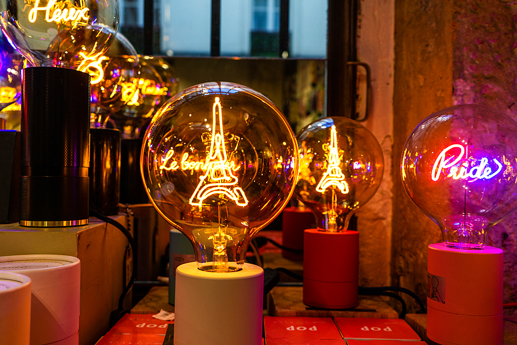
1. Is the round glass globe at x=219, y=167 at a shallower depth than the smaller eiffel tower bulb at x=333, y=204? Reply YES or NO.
YES
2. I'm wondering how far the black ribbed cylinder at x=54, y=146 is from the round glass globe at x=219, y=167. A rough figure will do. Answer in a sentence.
It comes to 186 millimetres.
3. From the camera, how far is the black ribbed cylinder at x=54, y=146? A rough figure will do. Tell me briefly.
620 millimetres.
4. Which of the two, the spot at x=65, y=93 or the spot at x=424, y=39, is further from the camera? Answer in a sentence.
The spot at x=424, y=39 is farther.
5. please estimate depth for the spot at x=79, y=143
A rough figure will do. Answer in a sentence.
The spot at x=79, y=143 sits about 637 millimetres away.
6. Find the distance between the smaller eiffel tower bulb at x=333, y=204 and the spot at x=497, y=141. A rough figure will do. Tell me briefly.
Looks like 219 millimetres.
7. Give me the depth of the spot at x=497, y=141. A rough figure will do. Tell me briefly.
Somewhere near 615 millimetres.
